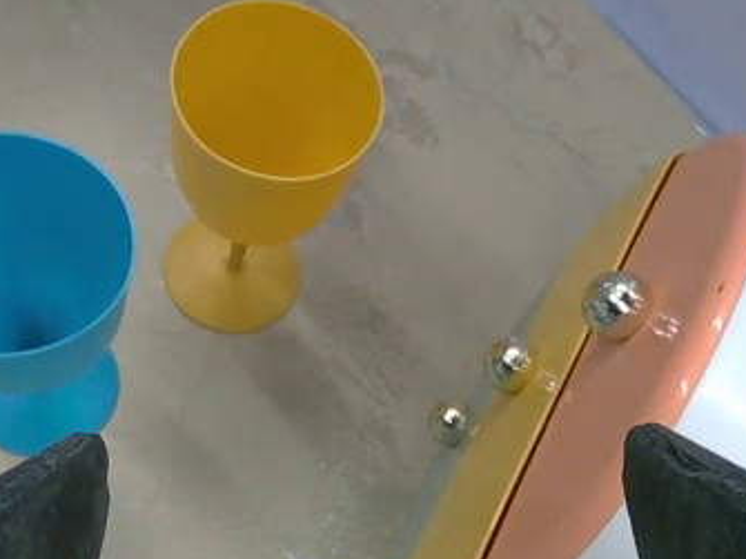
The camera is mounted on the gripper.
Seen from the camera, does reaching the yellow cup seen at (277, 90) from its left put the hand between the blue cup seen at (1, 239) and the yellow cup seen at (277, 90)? Yes
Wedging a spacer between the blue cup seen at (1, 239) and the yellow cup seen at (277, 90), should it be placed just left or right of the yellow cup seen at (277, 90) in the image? Left
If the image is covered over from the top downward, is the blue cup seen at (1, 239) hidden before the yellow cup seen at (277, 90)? No
